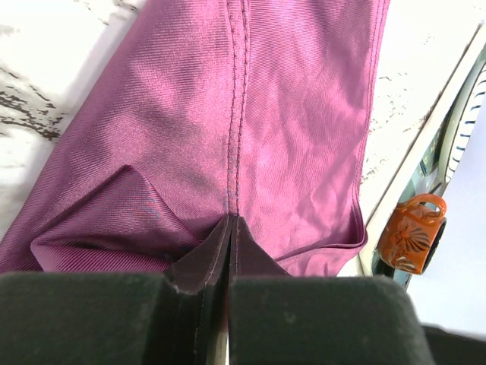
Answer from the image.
Estimate the straight-line distance from the gripper tips to the cloth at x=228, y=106. (in metres) A rough figure will do. Number only. 0.06
